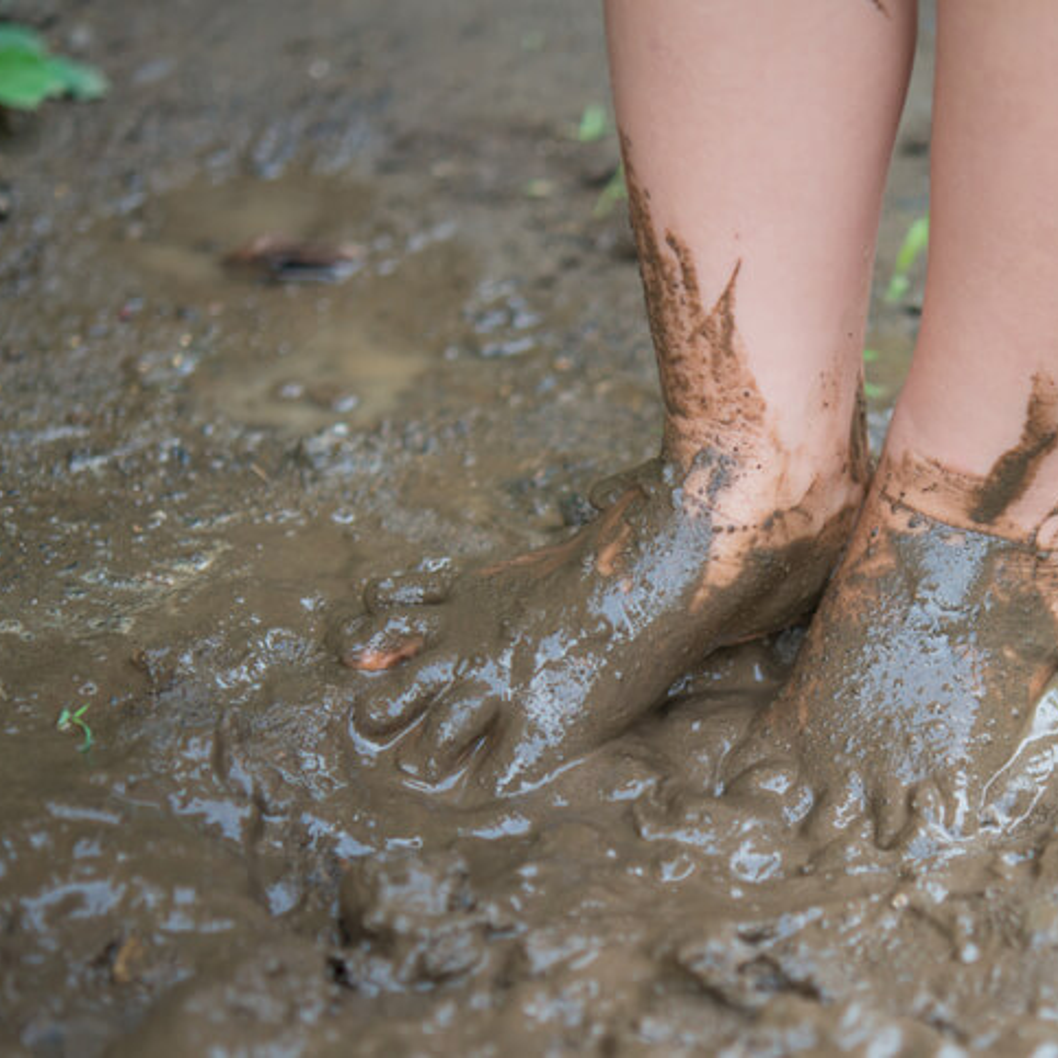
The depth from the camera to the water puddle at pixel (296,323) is 63 cm.
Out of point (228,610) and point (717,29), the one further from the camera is point (228,610).
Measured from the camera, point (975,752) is 44 cm away.
